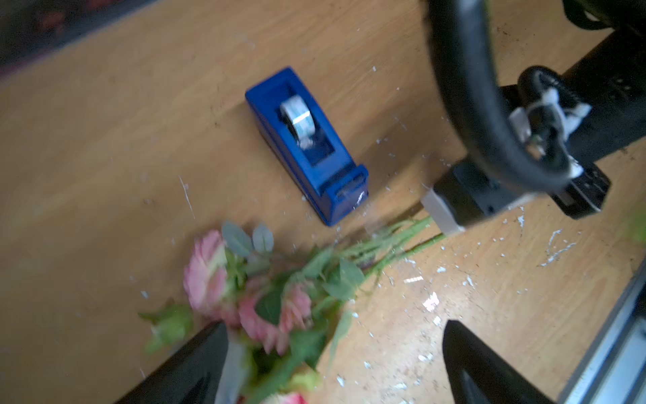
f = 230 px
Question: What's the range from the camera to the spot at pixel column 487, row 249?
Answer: About 26.0 cm from the camera.

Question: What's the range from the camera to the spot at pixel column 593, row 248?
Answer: About 26.5 cm from the camera.

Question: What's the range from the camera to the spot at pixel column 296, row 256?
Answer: About 24.9 cm from the camera.

